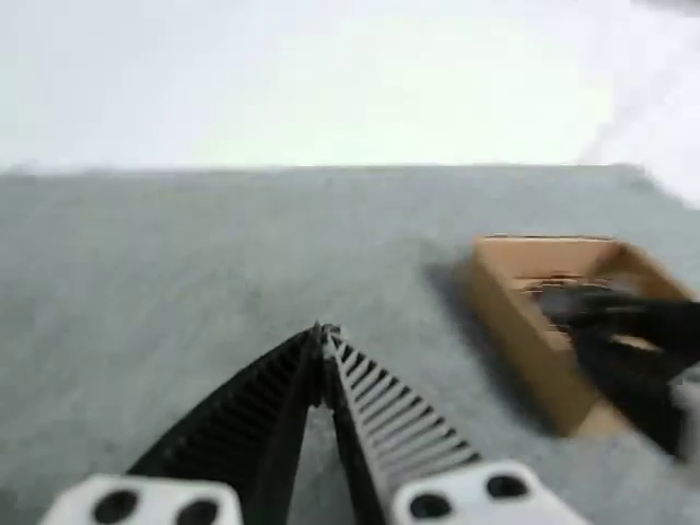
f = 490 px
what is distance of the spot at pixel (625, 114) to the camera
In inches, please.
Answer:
25.3 inches
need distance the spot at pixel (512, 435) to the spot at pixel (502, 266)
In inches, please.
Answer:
6.0 inches
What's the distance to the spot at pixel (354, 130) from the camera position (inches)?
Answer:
19.9 inches
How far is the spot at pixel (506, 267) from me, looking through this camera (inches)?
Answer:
15.6 inches
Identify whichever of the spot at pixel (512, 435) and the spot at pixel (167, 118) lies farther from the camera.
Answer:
The spot at pixel (167, 118)
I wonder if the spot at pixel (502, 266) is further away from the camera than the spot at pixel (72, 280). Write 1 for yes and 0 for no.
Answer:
1
